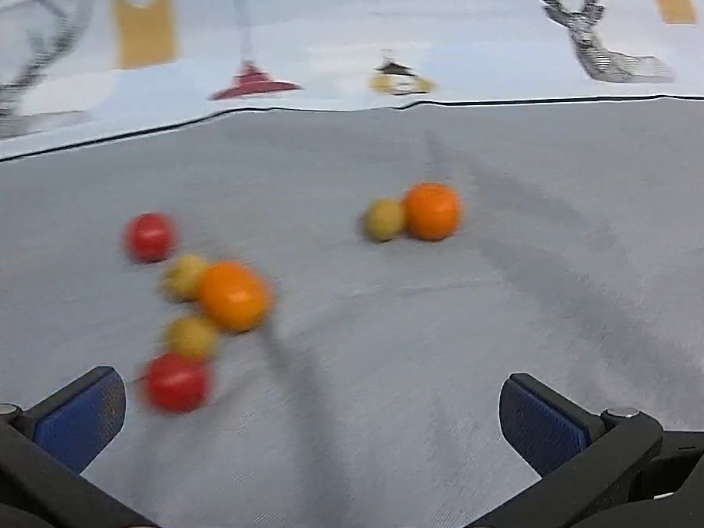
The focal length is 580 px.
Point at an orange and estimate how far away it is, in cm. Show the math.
Pixel: (432, 206)
Endpoints: (432, 182), (432, 240)
Size in the image = 240 - 182 = 58 px
True size ≈ 3.8 cm
Distance = focal length * true size / size in the image = 580 * 3.8 / 58 = 38.0 cm
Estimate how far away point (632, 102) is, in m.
0.493
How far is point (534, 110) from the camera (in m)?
0.474
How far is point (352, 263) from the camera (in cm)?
34.1
